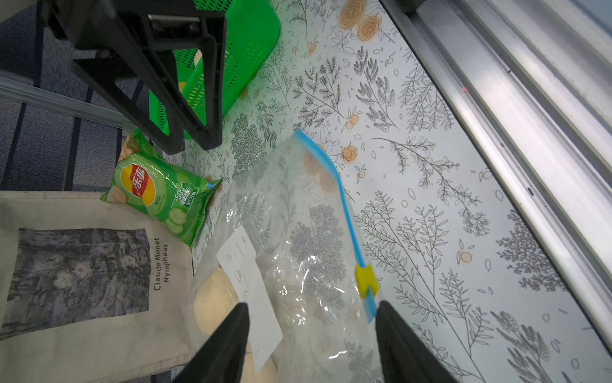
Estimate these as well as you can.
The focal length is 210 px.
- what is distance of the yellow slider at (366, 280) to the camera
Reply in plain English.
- Roughly 22.4 centimetres from the viewpoint.
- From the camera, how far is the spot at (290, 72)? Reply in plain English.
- Approximately 34.0 centimetres.
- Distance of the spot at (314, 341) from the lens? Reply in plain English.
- Looks like 25.8 centimetres.
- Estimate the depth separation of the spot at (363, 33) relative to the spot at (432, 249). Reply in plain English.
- It's 7.0 centimetres deeper.
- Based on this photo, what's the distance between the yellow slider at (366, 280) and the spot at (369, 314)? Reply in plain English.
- It's about 3.2 centimetres.
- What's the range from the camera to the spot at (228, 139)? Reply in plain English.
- Roughly 44.5 centimetres from the viewpoint.
